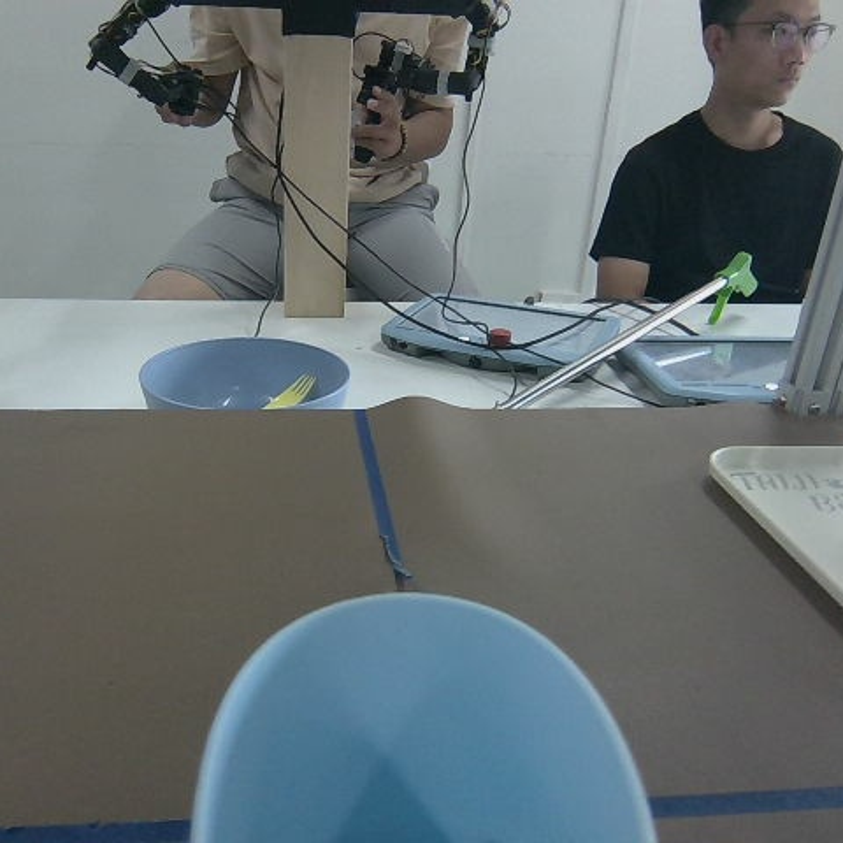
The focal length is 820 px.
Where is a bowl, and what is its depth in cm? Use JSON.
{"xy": [236, 373], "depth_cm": 84.3}
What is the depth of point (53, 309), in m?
1.236
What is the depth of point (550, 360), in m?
1.017
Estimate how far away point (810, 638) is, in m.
0.426
